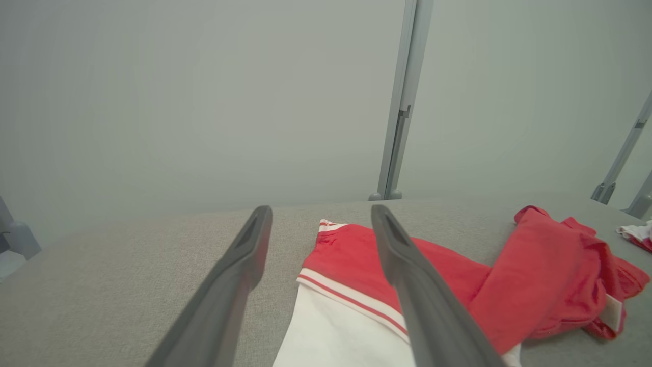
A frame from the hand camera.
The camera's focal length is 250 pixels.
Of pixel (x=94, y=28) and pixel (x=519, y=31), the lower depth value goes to pixel (x=94, y=28).
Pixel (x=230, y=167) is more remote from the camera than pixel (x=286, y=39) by 96 mm.
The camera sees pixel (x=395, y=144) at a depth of 745 mm.
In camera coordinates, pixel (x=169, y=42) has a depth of 502 mm.
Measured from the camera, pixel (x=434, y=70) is 663 mm away.
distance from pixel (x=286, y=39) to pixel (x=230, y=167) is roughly 336 mm
